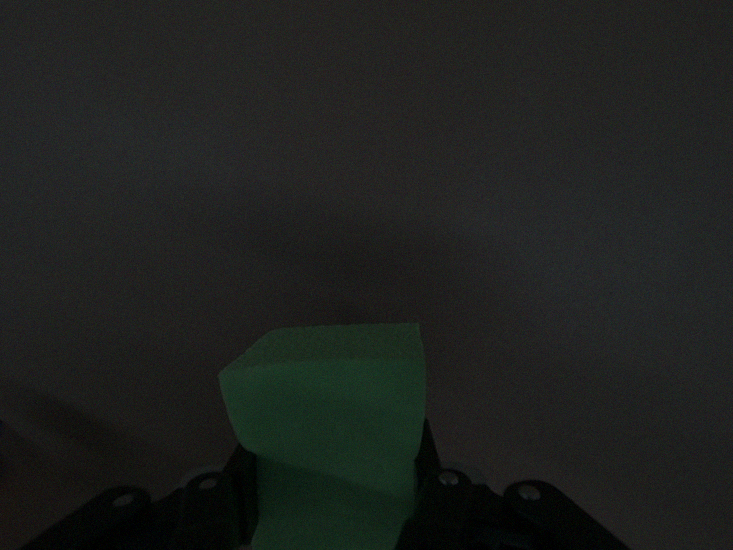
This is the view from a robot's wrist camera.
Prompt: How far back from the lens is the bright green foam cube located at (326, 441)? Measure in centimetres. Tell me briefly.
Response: 12.8 cm from the camera.

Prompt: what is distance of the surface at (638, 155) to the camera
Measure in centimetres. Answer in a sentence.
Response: That's 27.1 cm.

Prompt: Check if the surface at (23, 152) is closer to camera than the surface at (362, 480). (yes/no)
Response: no

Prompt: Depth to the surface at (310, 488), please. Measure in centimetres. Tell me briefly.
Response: About 13.0 cm.

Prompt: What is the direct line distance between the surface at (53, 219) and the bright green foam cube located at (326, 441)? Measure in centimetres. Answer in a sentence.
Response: It comes to 37.0 cm.

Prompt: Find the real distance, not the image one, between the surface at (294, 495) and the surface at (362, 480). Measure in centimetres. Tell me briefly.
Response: roughly 2.1 cm

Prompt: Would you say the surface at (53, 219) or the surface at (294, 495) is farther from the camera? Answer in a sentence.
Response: The surface at (53, 219) is farther.

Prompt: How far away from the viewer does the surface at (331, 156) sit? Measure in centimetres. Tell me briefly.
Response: Close to 31.6 cm.

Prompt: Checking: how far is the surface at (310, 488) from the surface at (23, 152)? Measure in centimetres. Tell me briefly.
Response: 41.2 cm or so.

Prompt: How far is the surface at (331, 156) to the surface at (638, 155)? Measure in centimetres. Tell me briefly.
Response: Around 19.8 cm, point to point.

